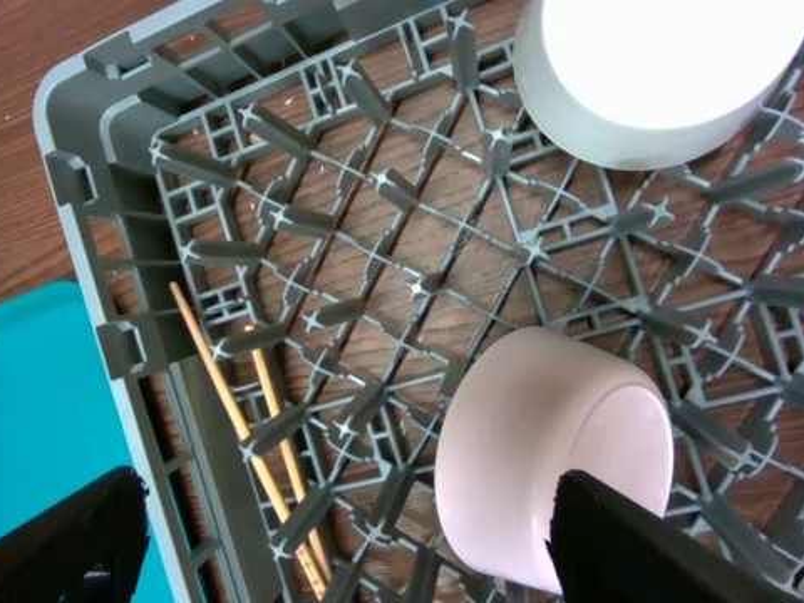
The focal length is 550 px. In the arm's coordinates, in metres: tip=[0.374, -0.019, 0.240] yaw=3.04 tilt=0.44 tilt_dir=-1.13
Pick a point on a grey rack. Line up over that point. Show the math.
Grey rack: at (186, 166)
Spot straight below the gripper: (444, 337)
Error right in the picture: about -0.134 m
Error up in the picture: about 0.096 m
Picture right, in the arm's axes = (cos(yaw), sin(yaw)) = (cos(3.04), sin(3.04)) = (-0.995, 0.101)
Picture up, in the arm's axes = (-sin(yaw), cos(yaw)) = (-0.101, -0.995)
Move = error right * picture right + error up * picture up = -0.134 * (-0.995, 0.101) + 0.096 * (-0.101, -0.995) = (0.124, -0.109) m
New position = tip + move = (0.374, -0.019) + (0.124, -0.109) = (0.498, -0.128) m
Distance to move = sqrt(0.124^2 + (-0.109)^2) = 0.165 m
Lined up before moving (within 0.02 m)? 0.165 >= 0.02, so no
